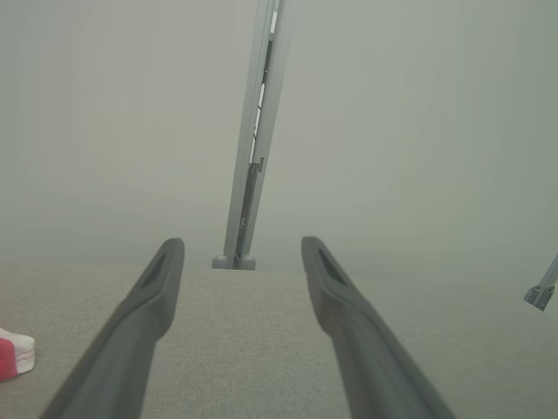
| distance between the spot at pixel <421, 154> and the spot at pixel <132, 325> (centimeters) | 82.6 |
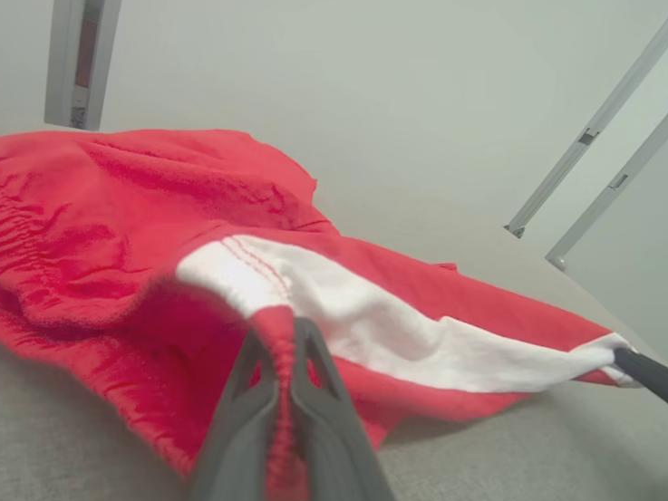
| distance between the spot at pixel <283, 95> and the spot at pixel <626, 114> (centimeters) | 77.6 |
